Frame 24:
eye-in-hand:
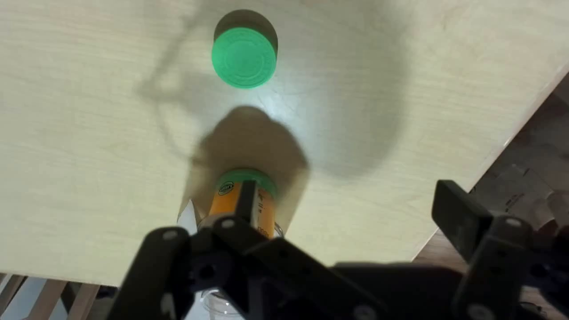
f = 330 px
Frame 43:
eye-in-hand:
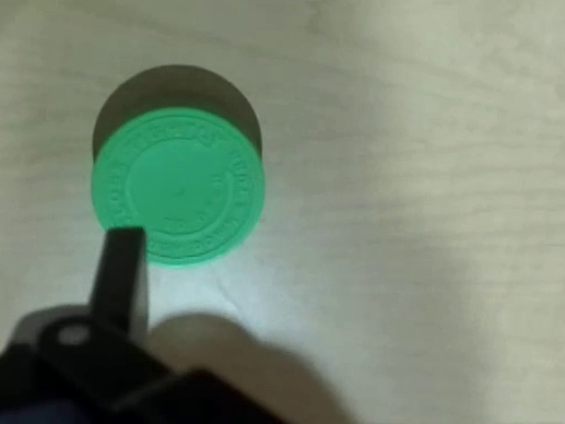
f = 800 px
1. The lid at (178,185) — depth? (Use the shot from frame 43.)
Approximately 12.2in.
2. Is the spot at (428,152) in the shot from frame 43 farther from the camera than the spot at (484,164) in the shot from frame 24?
No.
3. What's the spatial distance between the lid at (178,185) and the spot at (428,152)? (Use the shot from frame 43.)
Approximately 4.2in.
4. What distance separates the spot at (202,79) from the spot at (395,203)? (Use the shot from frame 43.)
Approximately 3.9in.
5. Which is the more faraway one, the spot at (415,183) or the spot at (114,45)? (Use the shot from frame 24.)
The spot at (415,183).
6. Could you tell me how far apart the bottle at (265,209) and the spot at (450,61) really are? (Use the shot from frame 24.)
Approximately 11.0in.
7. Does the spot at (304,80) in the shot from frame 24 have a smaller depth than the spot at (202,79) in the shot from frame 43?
No.
